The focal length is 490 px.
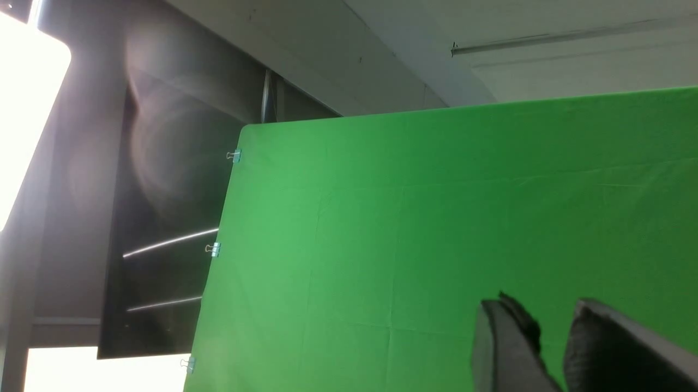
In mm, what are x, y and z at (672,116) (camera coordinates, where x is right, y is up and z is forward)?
(367, 98, 553)

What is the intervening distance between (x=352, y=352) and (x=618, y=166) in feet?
1.422

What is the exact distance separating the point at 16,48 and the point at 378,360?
2.295 ft

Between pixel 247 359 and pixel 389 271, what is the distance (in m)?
0.305

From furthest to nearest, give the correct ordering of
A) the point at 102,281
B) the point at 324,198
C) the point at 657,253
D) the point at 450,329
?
1. the point at 102,281
2. the point at 324,198
3. the point at 450,329
4. the point at 657,253

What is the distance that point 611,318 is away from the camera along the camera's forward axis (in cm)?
9.4

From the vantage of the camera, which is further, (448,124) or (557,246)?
(448,124)

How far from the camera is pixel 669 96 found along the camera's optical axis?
0.561 m

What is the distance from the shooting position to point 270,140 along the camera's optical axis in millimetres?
940

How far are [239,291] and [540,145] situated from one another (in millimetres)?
565

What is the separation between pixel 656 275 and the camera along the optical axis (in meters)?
0.521

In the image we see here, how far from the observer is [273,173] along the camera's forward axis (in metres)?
0.913

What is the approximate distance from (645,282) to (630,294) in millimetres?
20

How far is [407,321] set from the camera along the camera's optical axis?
676mm

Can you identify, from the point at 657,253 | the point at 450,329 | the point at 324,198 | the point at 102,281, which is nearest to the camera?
the point at 657,253

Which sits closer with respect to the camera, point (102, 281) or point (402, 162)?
point (402, 162)

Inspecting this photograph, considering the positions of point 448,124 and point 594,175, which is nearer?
point 594,175

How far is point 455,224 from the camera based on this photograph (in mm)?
673

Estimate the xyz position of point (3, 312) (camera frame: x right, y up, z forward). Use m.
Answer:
(-0.752, -0.240, 1.044)

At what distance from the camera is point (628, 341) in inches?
3.46

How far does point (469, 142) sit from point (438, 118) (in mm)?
70

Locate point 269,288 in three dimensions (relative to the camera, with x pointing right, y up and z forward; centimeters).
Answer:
(-14.5, -15.0, 83.9)

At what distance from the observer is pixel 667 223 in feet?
1.727
